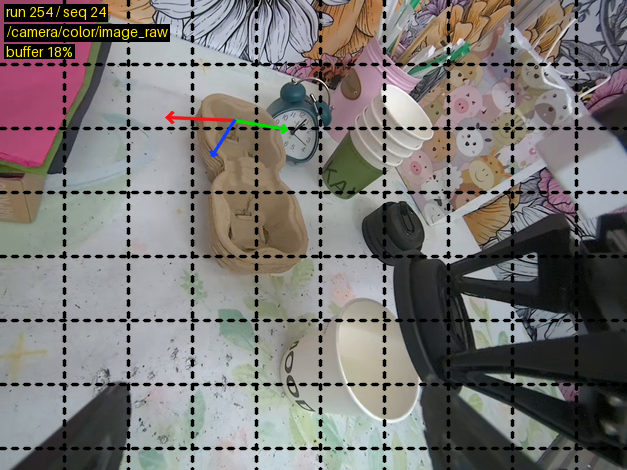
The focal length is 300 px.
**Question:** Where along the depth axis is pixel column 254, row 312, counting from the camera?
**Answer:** 324 mm.

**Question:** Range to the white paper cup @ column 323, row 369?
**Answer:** 245 mm.

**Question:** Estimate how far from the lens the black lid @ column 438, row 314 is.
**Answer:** 182 mm.

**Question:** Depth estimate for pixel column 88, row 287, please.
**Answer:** 240 mm.

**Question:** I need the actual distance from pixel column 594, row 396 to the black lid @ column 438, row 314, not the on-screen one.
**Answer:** 68 mm.

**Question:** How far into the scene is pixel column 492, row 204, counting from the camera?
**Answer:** 783 mm.

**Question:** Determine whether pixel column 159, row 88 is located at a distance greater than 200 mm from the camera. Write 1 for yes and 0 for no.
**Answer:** 1

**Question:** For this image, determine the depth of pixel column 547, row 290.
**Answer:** 220 mm.

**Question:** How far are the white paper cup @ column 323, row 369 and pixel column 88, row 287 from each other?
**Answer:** 211 mm.

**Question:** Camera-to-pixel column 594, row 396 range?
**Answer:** 155 mm.

